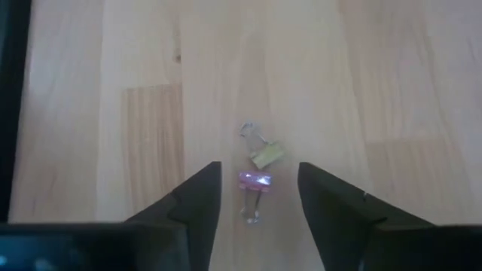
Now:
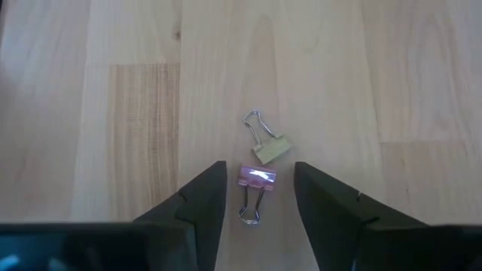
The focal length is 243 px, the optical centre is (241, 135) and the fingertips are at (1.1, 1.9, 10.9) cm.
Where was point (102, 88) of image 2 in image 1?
[118, 109]
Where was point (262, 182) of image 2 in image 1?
[259, 184]
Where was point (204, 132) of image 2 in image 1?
[205, 143]
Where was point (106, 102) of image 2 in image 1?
[122, 121]
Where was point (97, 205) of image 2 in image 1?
[117, 207]
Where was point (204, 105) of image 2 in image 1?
[203, 120]
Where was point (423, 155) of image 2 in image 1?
[406, 153]
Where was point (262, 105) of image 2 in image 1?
[255, 115]
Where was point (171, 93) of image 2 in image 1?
[175, 110]
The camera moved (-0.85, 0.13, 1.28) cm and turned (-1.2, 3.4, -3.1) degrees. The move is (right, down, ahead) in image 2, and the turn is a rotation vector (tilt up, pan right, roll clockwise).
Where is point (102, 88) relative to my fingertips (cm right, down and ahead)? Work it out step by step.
Match in image 1: (118, 109)
Lens distortion: small
Corrected for the turn = (118, 109) rotated by (1.2, -3.4, 3.1) degrees = (101, 96)
Parallax in y = 96 − 88 = 8 px, too small to triangulate
Depth ≈ 10.5 cm
Right of the camera = (x − centre x) × depth ÷ focal length = (102 − 241) × 10.5 ÷ 243 = -6.0 cm
Down from the camera = (y − centre y) × depth ÷ focal length = (88 − 135) × 10.5 ÷ 243 = -2.0 cm
From the fingertips = (right, down, depth) − fingertips = (-6.0, -2.0, 10.5) − (1.1, 1.9, 10.9) = (-7.1, -3.9, -0.4) cm
Would the fingertips close on that exact spot? no
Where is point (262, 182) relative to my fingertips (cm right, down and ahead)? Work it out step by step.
Match in image 1: (259, 184)
Lens distortion: small
Corrected for the turn = (259, 184) rotated by (1.2, -3.4, 3.1) degrees = (242, 179)
Parallax in x = 242 − 262 = -20 px
Pixels from centre = 242 − 241 = 1 px
Depth = (focal length × move right − pixels from centre × move ahead) ÷ parallax = (243 × (-0.85) − 1 × 1.28) ÷ (-20) = (-206.55 − 1.28) ÷ (-20) = -207.83 ÷ (-20) = 10.4 cm
Right of the camera = (x − centre x) × depth ÷ focal length = (262 − 241) × 10.4 ÷ 243 = 0.9 cm
Down from the camera = (y − centre y) × depth ÷ focal length = (182 − 135) × 10.4 ÷ 243 = 2.0 cm
From the fingertips = (right, down, depth) − fingertips = (0.9, 2.0, 10.4) − (1.1, 1.9, 10.9) = (-0.2, 0.1, -0.5) cm
Would the fingertips close on that exact spot? yes
